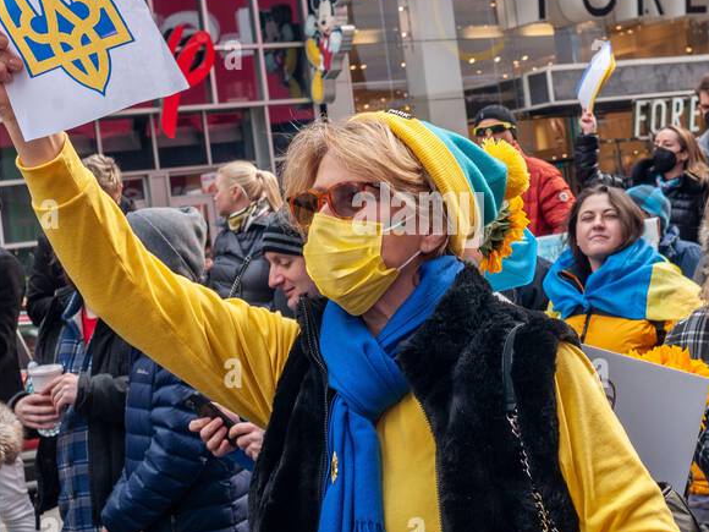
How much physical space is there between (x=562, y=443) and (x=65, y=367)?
2.89m

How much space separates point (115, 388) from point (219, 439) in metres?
0.84

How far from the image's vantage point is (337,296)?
2.43 meters

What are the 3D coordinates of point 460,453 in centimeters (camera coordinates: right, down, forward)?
(18, 32, 226)

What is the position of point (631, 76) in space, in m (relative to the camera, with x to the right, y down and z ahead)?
(4.35, -2.98, 20.93)

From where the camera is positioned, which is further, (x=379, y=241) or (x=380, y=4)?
(x=380, y=4)

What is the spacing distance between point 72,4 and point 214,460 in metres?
2.26

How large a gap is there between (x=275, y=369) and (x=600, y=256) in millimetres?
3104

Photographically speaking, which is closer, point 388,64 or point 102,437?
point 102,437

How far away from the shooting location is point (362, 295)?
7.96ft

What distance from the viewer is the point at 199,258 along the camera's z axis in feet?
15.9

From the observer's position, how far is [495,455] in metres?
2.25

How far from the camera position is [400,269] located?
8.00 feet

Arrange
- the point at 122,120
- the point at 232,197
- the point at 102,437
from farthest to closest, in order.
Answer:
the point at 122,120 → the point at 232,197 → the point at 102,437

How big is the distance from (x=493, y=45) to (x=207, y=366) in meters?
18.1

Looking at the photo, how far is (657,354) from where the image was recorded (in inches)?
139

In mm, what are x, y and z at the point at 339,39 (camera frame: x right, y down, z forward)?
(-197, -2978, 17716)

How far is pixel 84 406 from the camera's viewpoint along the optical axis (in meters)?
4.63

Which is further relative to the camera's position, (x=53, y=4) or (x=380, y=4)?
(x=380, y=4)

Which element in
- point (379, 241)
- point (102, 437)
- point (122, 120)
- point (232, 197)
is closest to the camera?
point (379, 241)

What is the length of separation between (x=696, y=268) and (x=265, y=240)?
358cm

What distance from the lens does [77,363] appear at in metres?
4.84

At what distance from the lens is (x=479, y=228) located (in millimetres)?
2514
